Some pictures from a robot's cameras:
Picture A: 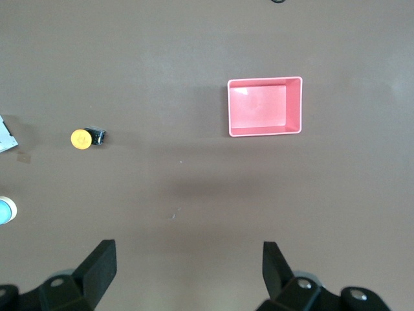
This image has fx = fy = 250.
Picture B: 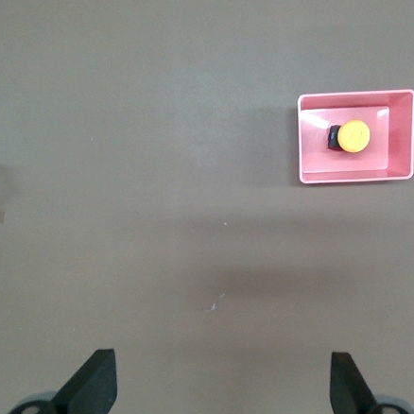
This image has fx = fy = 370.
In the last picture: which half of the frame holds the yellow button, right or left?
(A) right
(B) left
A
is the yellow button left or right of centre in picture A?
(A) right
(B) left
B
